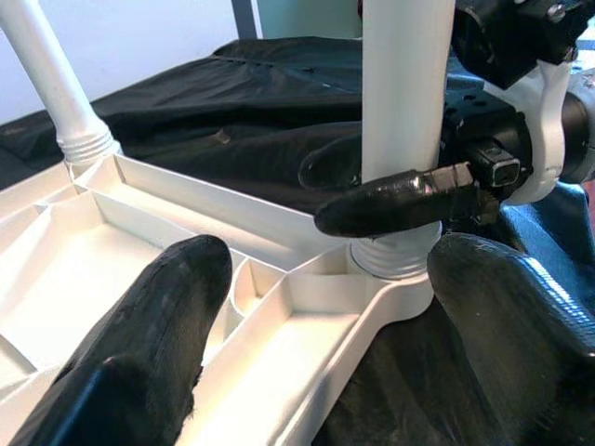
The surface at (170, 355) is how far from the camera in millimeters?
65 mm
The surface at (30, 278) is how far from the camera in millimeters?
276 mm
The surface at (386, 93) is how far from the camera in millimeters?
152 mm
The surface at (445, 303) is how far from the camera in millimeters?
98 mm
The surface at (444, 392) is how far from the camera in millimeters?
189 mm
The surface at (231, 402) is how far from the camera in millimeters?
183 mm
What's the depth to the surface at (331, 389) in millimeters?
176 mm
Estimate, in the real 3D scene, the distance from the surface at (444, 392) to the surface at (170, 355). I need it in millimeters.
168 mm
